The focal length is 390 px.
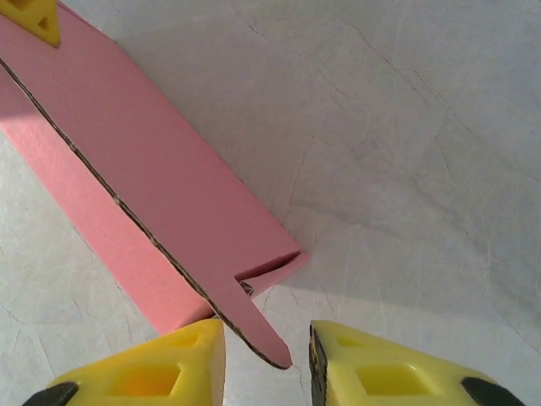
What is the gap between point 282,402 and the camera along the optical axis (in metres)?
0.23

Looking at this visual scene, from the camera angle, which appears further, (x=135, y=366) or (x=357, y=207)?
(x=357, y=207)

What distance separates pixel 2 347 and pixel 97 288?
89mm

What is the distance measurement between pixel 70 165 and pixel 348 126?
6.16 inches

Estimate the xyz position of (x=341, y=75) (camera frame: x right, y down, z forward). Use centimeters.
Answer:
(4.2, -7.6, 23.1)

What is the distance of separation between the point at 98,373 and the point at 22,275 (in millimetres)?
255

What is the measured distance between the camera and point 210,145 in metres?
0.25

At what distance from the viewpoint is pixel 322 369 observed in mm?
78

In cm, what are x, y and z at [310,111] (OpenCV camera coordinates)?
(2.4, -5.5, 23.4)

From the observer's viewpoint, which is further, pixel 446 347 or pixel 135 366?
pixel 446 347

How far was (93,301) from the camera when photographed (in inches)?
10.27

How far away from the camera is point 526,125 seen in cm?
20.8

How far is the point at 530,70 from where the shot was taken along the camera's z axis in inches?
8.23

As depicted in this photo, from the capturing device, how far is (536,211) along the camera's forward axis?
20.5cm

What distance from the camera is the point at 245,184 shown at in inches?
9.48

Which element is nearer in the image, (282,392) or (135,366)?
(135,366)

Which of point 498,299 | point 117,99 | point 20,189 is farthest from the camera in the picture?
point 20,189

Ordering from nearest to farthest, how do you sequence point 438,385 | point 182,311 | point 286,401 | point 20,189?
point 438,385
point 182,311
point 286,401
point 20,189

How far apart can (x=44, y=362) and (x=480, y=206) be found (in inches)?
11.61

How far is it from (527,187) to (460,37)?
0.09m

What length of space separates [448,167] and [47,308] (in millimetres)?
275

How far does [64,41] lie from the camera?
6.65 inches

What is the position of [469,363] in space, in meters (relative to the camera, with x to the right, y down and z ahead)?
(0.104, 0.084, 0.208)
